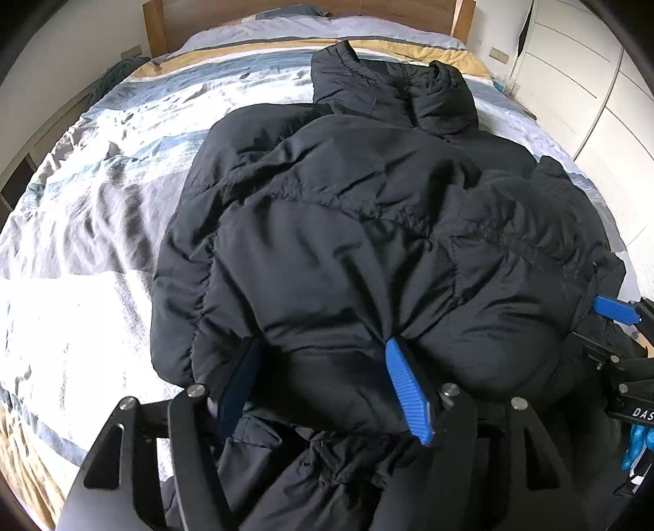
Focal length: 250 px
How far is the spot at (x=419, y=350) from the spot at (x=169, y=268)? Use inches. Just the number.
5.7
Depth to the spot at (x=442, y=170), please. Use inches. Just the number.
4.6
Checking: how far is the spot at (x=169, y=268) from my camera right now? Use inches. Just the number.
5.1
